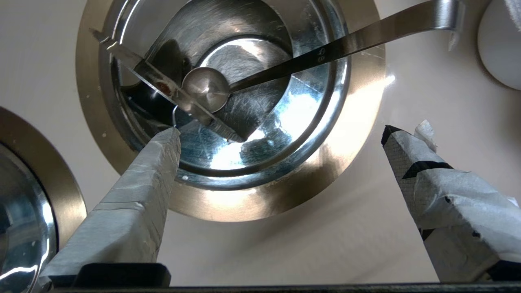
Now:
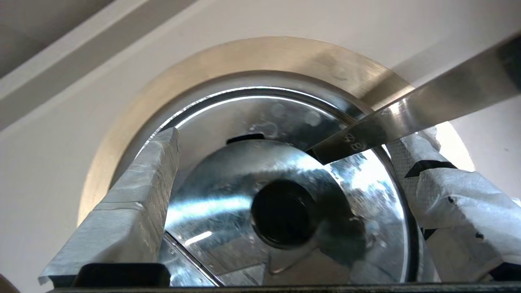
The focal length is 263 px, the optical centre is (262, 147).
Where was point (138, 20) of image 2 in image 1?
out of view
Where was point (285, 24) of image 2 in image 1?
out of view
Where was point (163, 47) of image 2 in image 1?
out of view
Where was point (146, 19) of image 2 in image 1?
out of view
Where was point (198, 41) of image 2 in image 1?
out of view
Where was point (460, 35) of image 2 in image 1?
out of view
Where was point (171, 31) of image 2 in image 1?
out of view
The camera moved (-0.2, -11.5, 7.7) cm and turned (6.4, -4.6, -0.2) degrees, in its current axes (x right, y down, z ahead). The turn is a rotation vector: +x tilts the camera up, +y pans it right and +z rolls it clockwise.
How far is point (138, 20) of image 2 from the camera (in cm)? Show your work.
Same point in image 1: out of view, so can't triangulate
Depth ≈ 21.0 cm
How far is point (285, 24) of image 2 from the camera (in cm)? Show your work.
Same point in image 1: out of view, so can't triangulate
Depth ≈ 20.2 cm
